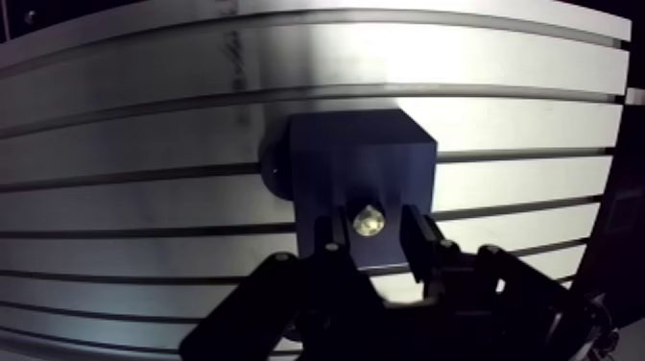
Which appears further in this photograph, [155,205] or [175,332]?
[175,332]

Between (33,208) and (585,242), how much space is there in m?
0.542

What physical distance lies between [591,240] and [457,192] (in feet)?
0.656

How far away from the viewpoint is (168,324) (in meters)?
0.321

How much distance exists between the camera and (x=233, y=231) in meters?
0.280

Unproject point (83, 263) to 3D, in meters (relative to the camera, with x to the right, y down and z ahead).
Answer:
(-0.206, 0.073, 0.288)

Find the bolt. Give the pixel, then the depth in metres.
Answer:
(368,221), 0.182 metres

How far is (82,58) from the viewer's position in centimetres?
21.3

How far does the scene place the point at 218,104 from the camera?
238 mm

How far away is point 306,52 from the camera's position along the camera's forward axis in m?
0.222

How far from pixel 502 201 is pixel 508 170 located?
0.027 meters

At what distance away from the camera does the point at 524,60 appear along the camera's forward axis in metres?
0.224

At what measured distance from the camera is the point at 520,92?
0.241m

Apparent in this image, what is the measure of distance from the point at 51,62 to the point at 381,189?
9.83 inches

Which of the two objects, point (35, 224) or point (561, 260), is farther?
point (561, 260)

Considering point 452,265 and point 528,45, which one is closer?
point 452,265

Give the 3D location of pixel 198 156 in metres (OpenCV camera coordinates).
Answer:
(-0.077, -0.019, 0.249)

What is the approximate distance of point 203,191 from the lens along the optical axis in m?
0.261
